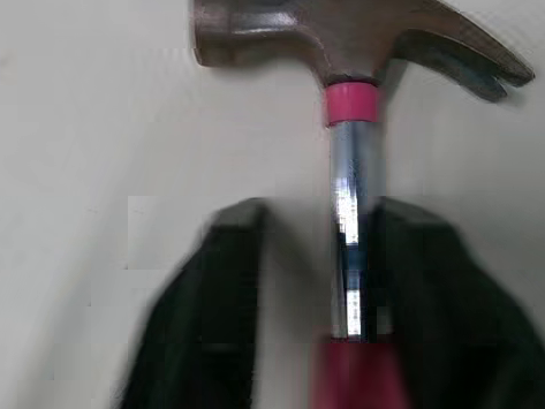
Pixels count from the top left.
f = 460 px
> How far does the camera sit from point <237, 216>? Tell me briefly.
The z-distance from the camera to point <237, 216> is 3.5 in.
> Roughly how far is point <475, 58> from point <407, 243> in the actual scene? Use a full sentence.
A straight line from point <475, 58> to point <407, 243> would be 1.9 in long.
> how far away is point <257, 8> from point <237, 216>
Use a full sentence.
A string stretched from point <237, 216> to point <257, 8> would measure 1.7 in.
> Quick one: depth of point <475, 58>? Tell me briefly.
Judging by eye, point <475, 58> is 3.8 in from the camera.
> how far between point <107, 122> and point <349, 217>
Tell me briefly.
From point <107, 122> to point <349, 217> it is 2.3 in.
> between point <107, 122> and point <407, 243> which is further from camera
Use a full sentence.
Looking at point <107, 122> and point <407, 243>, the one further back is point <107, 122>.
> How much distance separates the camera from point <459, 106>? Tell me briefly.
The z-distance from the camera to point <459, 106> is 4.1 in.
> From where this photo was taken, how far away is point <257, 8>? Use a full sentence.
In this image, the depth of point <257, 8> is roughly 3.7 in.
